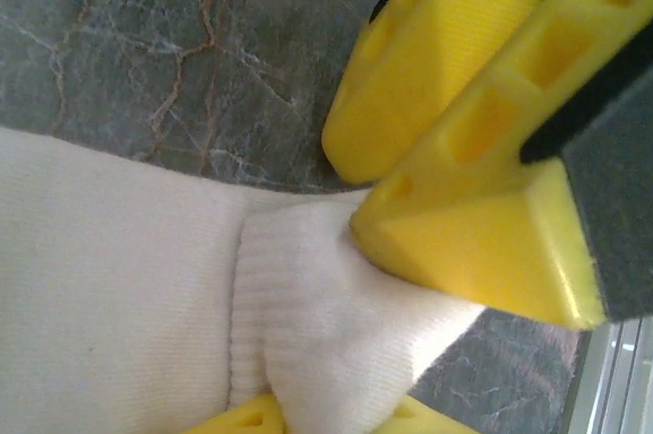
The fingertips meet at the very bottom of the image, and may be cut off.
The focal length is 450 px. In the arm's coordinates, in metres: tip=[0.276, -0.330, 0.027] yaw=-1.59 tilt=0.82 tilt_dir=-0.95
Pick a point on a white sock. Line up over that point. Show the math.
White sock: at (101, 255)
Where the gripper would land: (278, 396)
Error right in the picture ≈ -0.039 m
Error up in the picture ≈ 0.034 m
Picture right, in the arm's axes = (cos(yaw), sin(yaw)) = (cos(-1.59), sin(-1.59)) = (-0.019, -1.000)
Picture up, in the arm's axes = (-sin(yaw), cos(yaw)) = (1.000, -0.019)
Move = error right * picture right + error up * picture up = -0.039 * (-0.019, -1.000) + 0.034 * (1.000, -0.019) = (0.035, 0.038) m
New position = tip + move = (0.276, -0.330) + (0.035, 0.038) = (0.311, -0.292) m
Distance to move = sqrt(0.035^2 + 0.038^2) = 0.052 m
Lined up before the move (within 0.02 m)? 0.052 >= 0.02, so no
